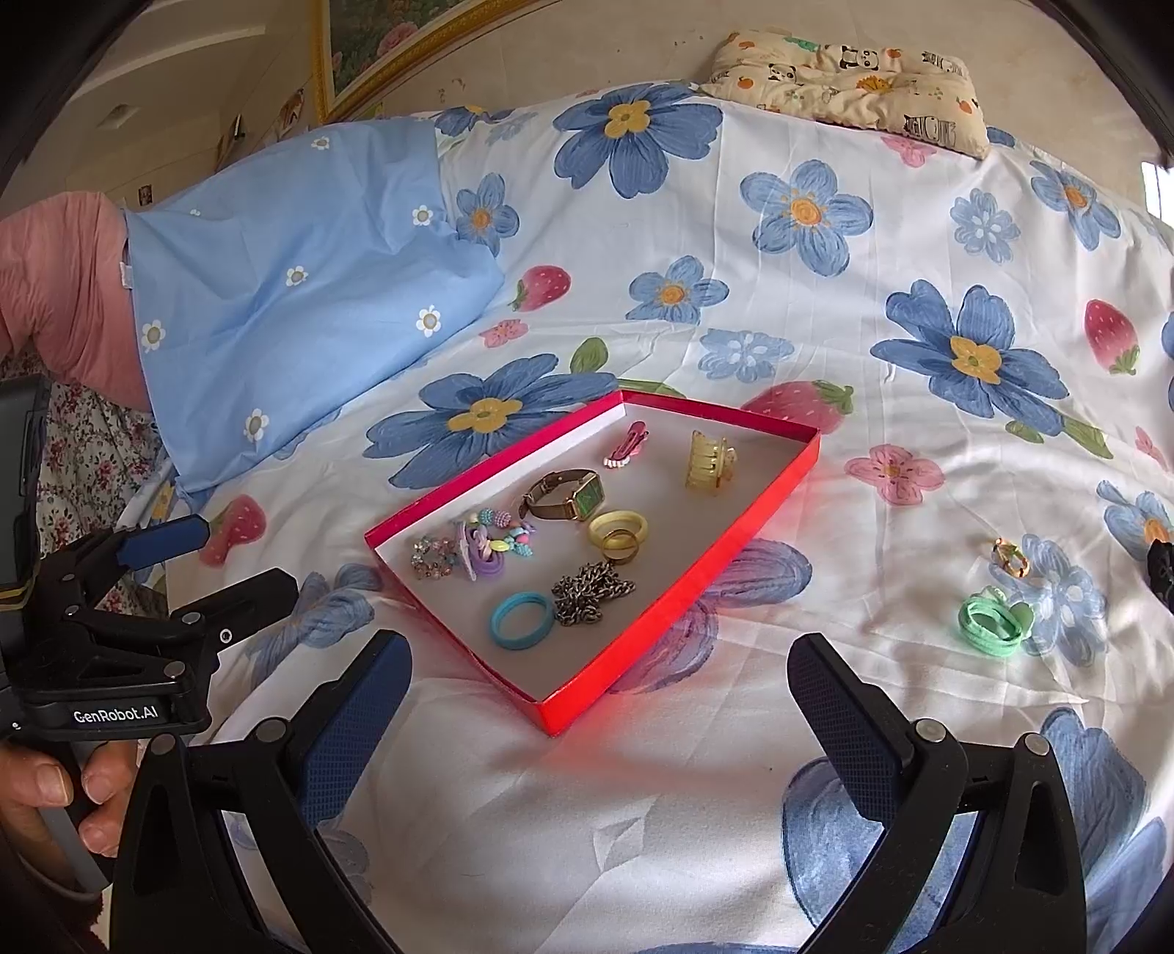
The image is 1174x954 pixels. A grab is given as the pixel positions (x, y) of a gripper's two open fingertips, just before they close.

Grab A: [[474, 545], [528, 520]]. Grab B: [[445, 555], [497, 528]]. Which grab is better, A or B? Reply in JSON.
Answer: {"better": "B", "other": "finger_hits_object"}

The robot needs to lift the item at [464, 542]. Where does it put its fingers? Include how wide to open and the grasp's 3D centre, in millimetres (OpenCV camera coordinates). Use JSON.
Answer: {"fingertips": [[448, 550], [501, 534]], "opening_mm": 38, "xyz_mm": [-82, 27, 298]}

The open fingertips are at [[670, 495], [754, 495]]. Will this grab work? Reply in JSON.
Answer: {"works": false, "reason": "misses"}

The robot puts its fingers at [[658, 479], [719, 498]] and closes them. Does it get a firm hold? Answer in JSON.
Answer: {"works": false, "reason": "misses"}

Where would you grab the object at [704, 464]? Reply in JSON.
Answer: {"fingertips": [[674, 469], [750, 469]]}

